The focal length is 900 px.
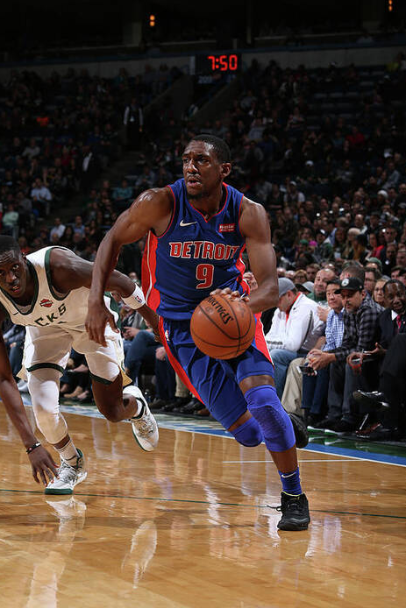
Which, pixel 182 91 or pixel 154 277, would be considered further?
pixel 182 91

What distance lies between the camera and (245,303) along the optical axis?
4.02 metres

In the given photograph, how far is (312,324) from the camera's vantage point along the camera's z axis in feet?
28.1

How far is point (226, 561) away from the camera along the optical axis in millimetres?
3616

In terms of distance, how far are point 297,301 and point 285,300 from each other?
0.13m

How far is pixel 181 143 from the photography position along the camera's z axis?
2006cm

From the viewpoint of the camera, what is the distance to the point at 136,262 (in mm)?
14464

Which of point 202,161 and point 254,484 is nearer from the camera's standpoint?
point 202,161

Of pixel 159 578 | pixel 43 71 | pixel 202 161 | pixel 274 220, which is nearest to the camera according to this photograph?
pixel 159 578

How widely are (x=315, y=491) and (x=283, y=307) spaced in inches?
141

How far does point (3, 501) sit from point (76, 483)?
51 cm

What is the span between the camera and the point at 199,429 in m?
8.22

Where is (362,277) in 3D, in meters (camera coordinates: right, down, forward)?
(1.40, -0.23, 7.90)

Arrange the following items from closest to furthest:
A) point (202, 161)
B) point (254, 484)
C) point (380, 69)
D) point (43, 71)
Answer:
point (202, 161) < point (254, 484) < point (380, 69) < point (43, 71)

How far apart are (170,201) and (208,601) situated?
2.03 m

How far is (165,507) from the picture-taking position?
470 centimetres

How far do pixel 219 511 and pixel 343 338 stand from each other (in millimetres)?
3567

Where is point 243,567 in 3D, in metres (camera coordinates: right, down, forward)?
(0.16, 1.03, 3.51)

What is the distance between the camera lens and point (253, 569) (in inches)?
137

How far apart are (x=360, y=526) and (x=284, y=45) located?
21.5 meters

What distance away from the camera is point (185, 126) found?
21.8 m

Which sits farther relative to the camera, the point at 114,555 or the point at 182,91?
the point at 182,91

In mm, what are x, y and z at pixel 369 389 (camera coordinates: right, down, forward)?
(1409, 723, 7602)
